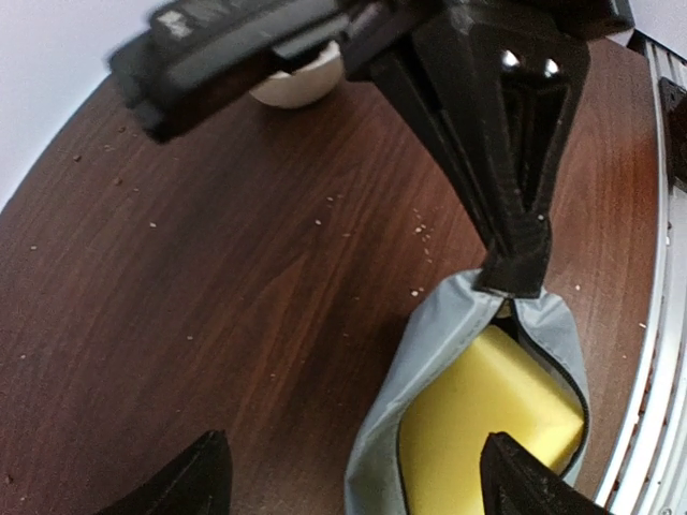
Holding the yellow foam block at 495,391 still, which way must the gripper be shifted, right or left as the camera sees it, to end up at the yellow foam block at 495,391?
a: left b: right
b
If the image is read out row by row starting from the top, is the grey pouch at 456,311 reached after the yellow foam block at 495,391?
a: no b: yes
a
